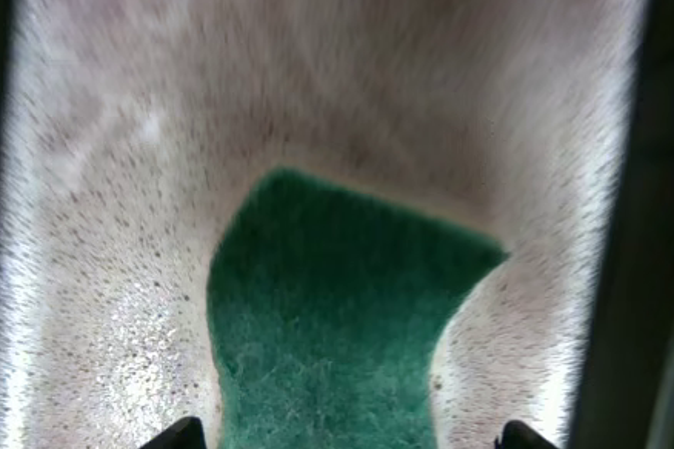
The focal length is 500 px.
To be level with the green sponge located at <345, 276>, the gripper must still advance 1.8in.
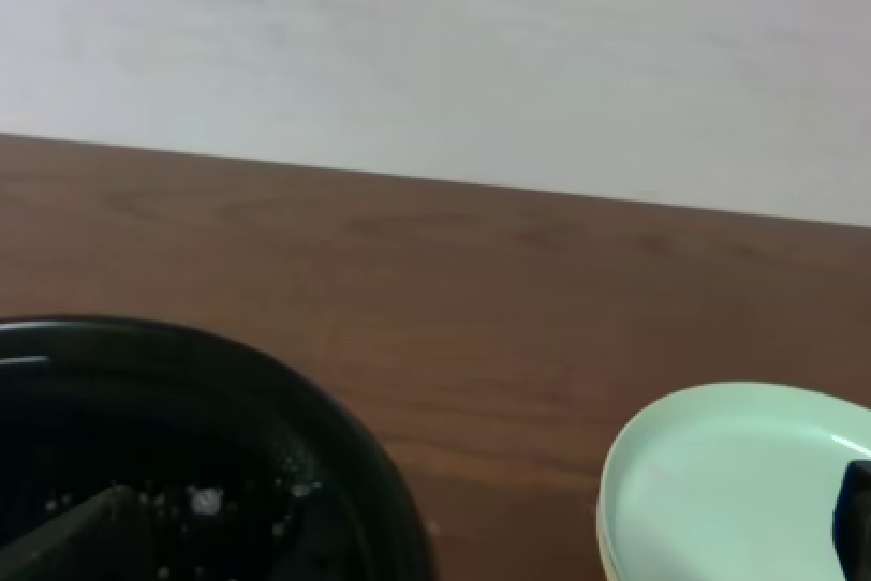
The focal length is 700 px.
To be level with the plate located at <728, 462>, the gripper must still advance 7.7in.
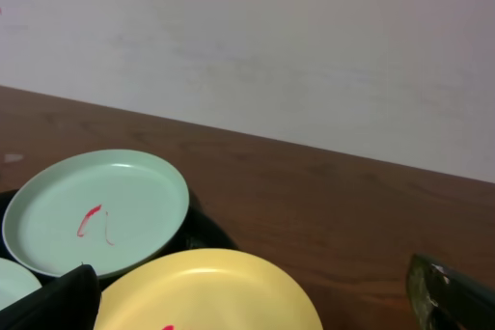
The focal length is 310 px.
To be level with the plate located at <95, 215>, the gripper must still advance 8.6in.
